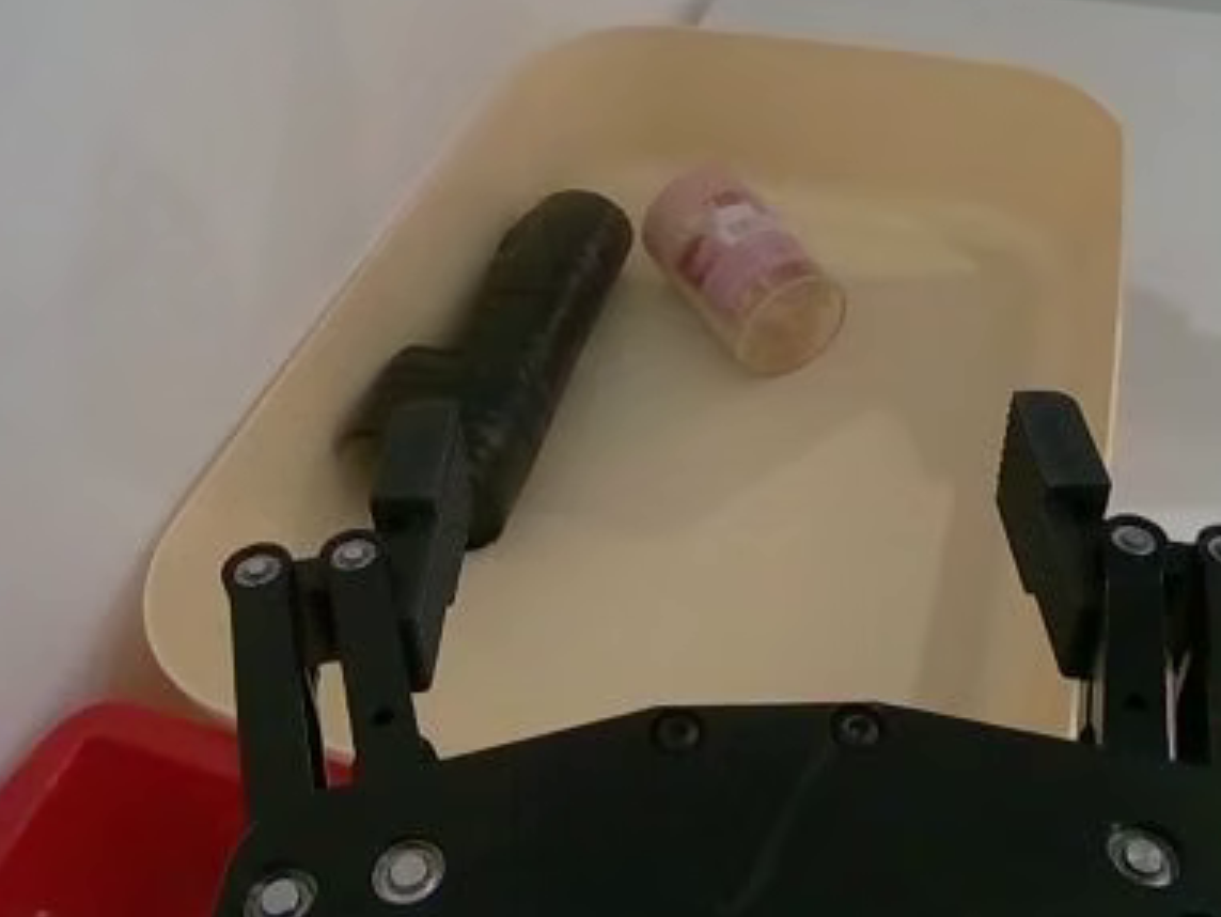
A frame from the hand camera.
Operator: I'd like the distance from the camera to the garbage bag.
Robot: about 439 mm
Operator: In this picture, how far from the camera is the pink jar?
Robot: about 476 mm
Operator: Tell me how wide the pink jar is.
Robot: about 48 mm
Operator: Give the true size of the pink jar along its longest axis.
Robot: about 90 mm
